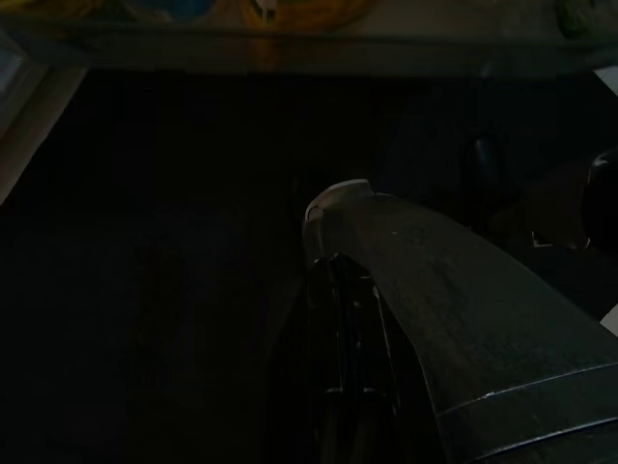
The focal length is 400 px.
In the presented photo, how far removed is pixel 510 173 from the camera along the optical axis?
653mm

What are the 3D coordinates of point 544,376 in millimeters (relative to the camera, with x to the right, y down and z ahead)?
(53, 33, 90)

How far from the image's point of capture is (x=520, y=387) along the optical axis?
0.289 ft

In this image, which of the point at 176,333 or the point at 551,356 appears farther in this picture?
the point at 176,333

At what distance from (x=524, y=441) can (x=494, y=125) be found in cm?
66.0

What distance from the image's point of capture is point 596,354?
9.4 centimetres

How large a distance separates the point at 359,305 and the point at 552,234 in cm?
36.7

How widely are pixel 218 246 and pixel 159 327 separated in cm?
14.8

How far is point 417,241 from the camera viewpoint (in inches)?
5.72

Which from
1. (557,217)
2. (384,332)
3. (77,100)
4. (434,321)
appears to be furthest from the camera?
(77,100)

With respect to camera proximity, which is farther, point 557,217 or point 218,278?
point 218,278

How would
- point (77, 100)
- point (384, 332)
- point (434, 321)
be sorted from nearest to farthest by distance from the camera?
1. point (384, 332)
2. point (434, 321)
3. point (77, 100)

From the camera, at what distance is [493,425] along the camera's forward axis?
0.269 feet

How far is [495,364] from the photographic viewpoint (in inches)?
3.66

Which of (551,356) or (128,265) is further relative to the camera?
(128,265)

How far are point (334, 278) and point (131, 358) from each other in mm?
583

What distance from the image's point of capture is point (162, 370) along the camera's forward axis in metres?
0.580

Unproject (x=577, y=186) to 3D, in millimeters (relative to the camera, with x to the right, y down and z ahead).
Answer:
(224, -38, 330)

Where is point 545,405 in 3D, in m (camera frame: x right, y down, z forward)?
(0.050, 0.038, 0.084)

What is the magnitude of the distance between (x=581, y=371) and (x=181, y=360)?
0.578m

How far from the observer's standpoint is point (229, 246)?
585 mm

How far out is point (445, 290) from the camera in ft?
0.375

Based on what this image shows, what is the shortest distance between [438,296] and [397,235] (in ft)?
0.141
